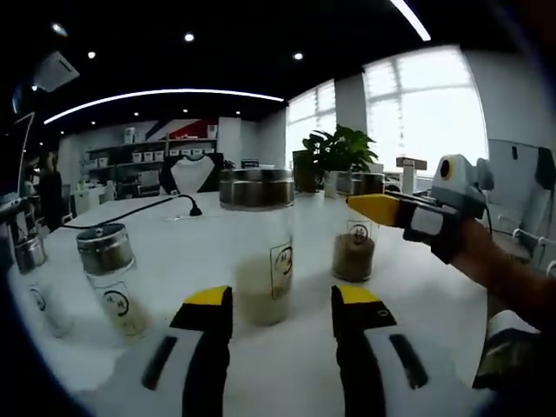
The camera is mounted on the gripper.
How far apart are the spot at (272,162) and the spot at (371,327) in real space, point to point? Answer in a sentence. From the spot at (272,162) to the spot at (371,327) it is 488.9 cm.
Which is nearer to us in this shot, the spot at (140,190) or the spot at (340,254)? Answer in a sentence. Of the spot at (140,190) and the spot at (340,254), the shallower in depth is the spot at (340,254).
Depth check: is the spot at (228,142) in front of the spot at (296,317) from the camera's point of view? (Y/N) N.
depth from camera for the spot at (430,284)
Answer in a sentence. As far as I can tell, the spot at (430,284) is 15.6 cm from the camera.
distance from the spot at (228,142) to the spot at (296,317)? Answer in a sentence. The spot at (228,142) and the spot at (296,317) sit about 517.9 cm from each other.
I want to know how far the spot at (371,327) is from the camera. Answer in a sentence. The spot at (371,327) appears at a camera distance of 6.2 cm.
